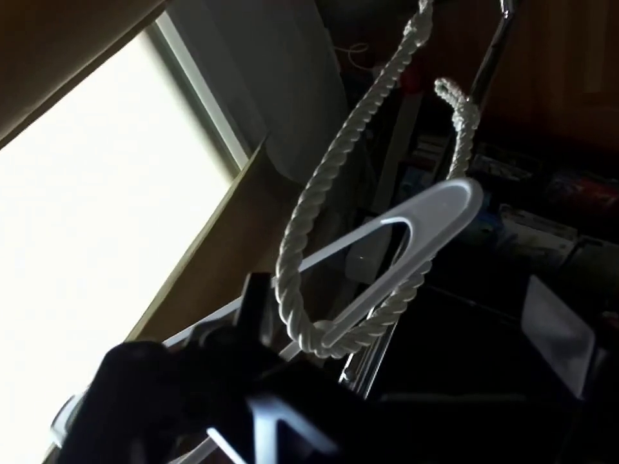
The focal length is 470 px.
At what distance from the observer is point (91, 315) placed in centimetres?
95.1

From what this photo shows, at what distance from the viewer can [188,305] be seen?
1069mm

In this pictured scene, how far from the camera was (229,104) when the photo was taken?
1.23m

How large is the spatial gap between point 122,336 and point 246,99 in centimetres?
69.0

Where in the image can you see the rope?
(299, 223)

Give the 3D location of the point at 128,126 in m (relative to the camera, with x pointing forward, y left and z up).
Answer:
(1.003, 0.384, 0.224)

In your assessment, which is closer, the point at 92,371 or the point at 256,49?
the point at 92,371

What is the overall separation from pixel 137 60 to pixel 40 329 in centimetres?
57.7

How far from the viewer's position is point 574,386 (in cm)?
13.0

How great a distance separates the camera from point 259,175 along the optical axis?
127.0 centimetres

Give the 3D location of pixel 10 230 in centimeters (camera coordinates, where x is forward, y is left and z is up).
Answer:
(80.9, 51.2, 0.3)

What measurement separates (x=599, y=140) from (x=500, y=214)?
1.451 ft

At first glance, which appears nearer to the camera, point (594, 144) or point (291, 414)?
point (291, 414)

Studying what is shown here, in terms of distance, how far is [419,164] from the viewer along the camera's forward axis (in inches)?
68.87

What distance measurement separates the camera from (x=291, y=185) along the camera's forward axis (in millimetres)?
1357

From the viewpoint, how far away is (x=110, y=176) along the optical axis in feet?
3.19

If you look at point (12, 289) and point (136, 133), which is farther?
point (136, 133)

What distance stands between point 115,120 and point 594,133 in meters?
1.54
